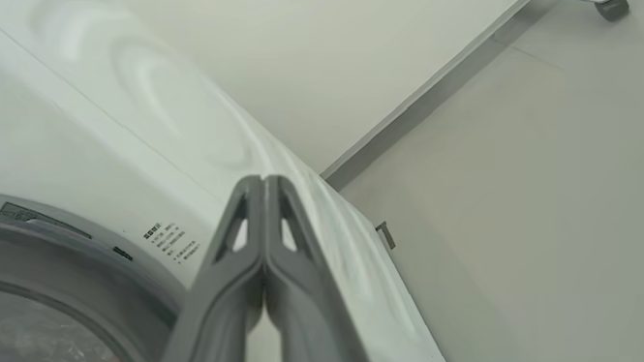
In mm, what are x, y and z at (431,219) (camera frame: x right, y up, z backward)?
(196, -69, -920)

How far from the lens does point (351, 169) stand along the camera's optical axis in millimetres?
1243

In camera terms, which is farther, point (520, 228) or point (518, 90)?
point (518, 90)

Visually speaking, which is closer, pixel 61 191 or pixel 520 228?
pixel 61 191

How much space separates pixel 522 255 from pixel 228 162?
450 mm

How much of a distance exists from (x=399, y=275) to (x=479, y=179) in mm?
230

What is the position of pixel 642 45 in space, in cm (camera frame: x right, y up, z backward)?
(52.2, 22.4, -87.0)

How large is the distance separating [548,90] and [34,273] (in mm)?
901

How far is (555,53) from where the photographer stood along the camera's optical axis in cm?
101.3

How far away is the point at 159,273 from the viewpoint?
1.349 ft

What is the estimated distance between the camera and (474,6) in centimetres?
105.0

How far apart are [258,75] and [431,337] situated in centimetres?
59.8

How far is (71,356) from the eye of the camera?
20.66 inches

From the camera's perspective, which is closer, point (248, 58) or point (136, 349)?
point (136, 349)

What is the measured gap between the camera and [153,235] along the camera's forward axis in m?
0.401

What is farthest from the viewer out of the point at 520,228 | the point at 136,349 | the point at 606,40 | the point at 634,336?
the point at 606,40

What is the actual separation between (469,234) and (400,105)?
38.6 centimetres

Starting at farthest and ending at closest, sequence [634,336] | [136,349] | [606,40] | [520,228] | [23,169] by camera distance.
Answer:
1. [606,40]
2. [520,228]
3. [634,336]
4. [136,349]
5. [23,169]

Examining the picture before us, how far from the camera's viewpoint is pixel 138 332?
0.424m

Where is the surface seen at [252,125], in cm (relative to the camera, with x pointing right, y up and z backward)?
(-12.3, 10.0, -84.7)

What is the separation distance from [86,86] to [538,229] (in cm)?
64.4

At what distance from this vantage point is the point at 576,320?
62.5 centimetres

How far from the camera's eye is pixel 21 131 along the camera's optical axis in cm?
34.0
